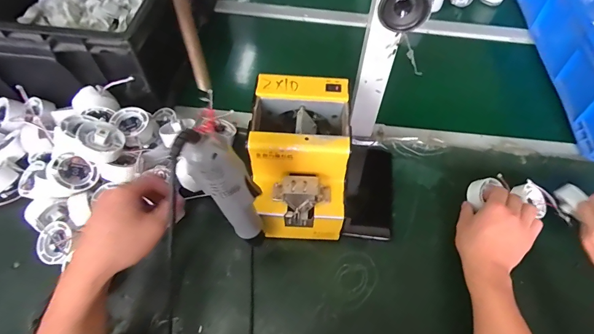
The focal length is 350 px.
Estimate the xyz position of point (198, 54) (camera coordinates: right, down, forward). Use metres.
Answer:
(-0.064, -0.075, 0.241)

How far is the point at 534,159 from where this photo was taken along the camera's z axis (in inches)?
22.16

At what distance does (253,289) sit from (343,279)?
0.12m

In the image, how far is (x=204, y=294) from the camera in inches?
17.94

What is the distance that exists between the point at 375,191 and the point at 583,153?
1.237 ft

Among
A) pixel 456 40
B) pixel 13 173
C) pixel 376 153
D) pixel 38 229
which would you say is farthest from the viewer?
pixel 456 40

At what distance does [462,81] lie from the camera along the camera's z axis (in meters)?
0.72

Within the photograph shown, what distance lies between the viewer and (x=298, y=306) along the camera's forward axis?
44.7 cm

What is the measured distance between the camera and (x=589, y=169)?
556 millimetres

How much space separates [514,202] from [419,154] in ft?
0.55

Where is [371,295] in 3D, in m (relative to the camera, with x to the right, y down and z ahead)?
(0.101, 0.173, 0.451)

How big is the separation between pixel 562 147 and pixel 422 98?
267 millimetres

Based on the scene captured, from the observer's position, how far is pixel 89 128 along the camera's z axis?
1.592 feet

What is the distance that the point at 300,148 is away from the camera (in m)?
0.41

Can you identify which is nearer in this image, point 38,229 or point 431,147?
point 38,229

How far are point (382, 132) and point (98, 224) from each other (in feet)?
1.46

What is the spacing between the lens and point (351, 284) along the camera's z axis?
0.46 meters

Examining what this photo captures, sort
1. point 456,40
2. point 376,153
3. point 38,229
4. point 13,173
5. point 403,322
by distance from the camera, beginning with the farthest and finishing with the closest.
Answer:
point 456,40, point 376,153, point 13,173, point 38,229, point 403,322

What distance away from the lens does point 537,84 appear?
0.70 meters

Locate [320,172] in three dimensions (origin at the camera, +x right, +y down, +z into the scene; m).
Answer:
(0.033, 0.008, 0.448)

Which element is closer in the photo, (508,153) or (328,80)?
(328,80)

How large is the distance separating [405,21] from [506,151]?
33.7 centimetres
